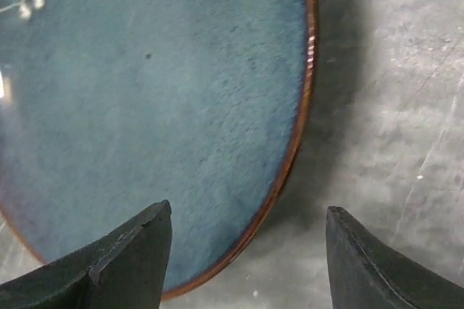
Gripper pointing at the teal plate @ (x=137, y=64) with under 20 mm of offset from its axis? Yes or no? No.
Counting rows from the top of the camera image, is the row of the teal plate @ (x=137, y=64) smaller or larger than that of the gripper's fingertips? Smaller.
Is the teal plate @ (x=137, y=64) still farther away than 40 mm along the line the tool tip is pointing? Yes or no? Yes.
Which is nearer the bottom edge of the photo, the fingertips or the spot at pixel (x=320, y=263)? The spot at pixel (x=320, y=263).
